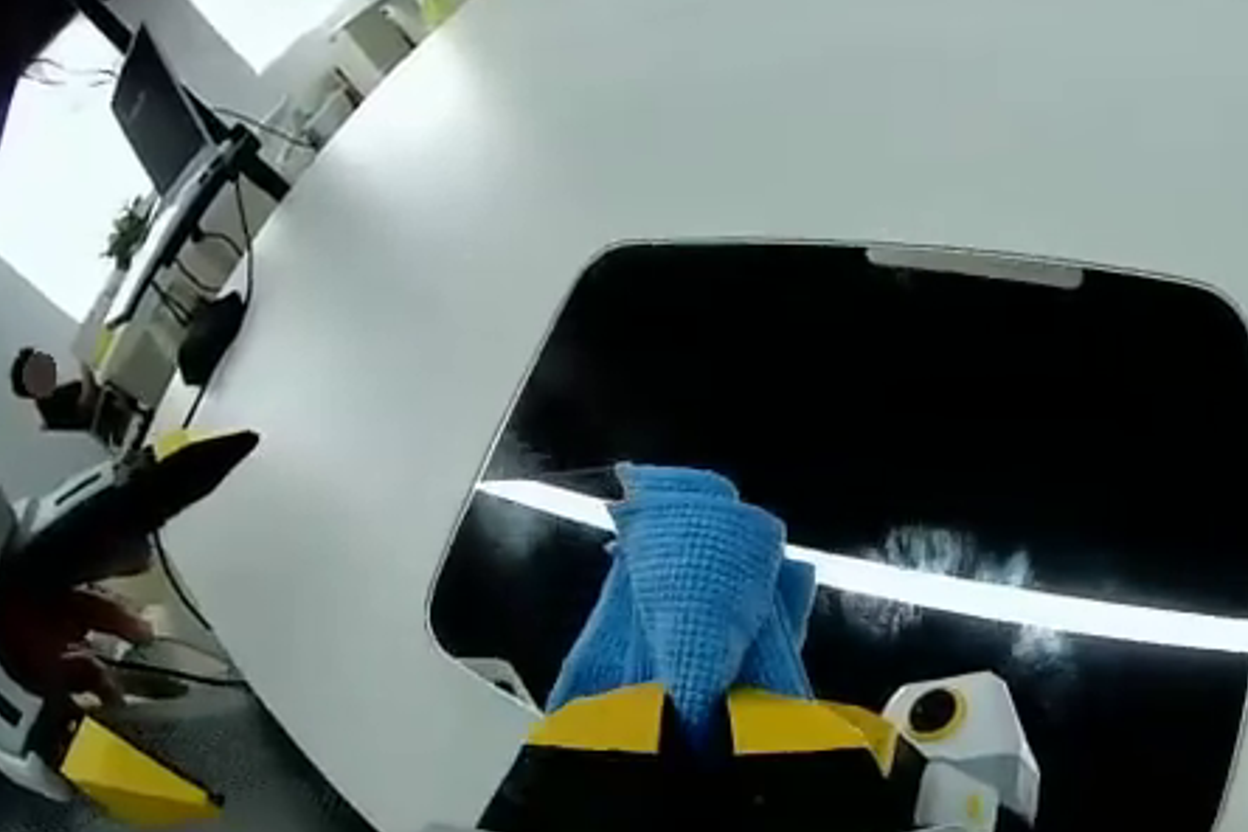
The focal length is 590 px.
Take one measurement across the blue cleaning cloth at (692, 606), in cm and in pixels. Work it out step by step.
Physical size ≈ 4.2 cm
Edges: (604, 584), (803, 634)
Size in the image = √((803 - 604)² + (634 - 584)²) = 205 px
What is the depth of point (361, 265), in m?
0.34
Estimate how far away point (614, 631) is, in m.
0.11
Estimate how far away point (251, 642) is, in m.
0.22
